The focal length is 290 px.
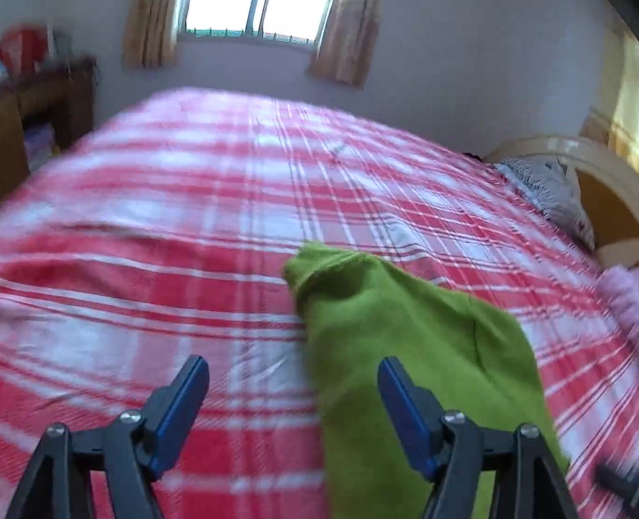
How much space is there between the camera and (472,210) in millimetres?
586

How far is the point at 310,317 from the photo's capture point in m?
0.200

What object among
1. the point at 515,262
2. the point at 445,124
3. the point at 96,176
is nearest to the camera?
the point at 96,176

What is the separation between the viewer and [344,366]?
0.164 metres

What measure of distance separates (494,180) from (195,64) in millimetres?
1857

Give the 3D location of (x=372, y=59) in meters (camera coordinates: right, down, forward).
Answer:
(0.396, -1.377, 1.577)

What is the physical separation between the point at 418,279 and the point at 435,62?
2150mm

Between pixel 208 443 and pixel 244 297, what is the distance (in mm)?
121

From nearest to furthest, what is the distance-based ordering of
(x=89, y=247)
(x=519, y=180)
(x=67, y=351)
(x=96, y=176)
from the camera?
(x=67, y=351) → (x=89, y=247) → (x=96, y=176) → (x=519, y=180)

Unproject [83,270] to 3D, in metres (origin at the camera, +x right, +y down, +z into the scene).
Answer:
(-0.202, 0.004, 0.183)

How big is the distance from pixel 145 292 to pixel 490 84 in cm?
257.1

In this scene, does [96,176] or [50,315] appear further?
[96,176]

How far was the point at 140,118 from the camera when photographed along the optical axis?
55.1cm

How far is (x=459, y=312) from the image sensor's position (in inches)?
8.64

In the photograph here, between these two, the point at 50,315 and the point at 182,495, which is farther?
the point at 50,315

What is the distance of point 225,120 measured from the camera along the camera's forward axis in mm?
620

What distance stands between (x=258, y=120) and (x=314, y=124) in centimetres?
18.0

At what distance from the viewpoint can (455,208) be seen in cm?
55.4

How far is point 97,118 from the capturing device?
1.397 m

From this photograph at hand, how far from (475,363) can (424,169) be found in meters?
0.653

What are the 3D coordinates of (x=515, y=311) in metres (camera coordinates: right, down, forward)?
(0.284, 0.066, 0.333)

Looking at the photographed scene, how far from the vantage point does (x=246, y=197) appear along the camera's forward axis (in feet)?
1.131
